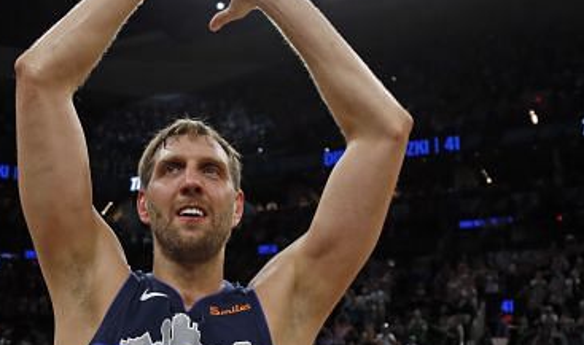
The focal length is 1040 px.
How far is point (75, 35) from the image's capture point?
221cm

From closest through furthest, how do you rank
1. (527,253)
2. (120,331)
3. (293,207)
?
1. (120,331)
2. (527,253)
3. (293,207)

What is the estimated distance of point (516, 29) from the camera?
28.1 meters

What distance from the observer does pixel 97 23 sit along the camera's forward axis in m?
2.23

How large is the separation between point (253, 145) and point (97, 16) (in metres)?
26.4

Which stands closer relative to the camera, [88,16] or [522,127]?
[88,16]

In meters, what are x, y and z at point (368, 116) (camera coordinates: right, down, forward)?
(0.17, -0.12, 2.38)

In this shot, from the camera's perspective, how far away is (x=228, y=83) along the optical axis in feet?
103

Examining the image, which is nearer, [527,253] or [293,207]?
[527,253]

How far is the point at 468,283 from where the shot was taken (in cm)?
2307

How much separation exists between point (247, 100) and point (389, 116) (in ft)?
92.1

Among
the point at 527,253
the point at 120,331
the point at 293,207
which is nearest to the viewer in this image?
the point at 120,331

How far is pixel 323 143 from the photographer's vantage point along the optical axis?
89.3 feet

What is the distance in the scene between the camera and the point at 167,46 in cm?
3211

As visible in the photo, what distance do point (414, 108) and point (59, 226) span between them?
2490 centimetres

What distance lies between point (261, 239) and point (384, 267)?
4586 mm

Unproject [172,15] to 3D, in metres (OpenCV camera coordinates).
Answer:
(-3.22, -4.24, 28.05)

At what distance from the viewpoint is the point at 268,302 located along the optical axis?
7.44 feet

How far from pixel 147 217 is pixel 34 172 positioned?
0.35m

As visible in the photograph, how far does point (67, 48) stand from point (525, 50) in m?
25.7

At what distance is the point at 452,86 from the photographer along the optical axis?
27.0 m

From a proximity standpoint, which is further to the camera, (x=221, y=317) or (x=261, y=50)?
(x=261, y=50)

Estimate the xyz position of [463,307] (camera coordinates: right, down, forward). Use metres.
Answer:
(3.58, 2.85, 22.35)
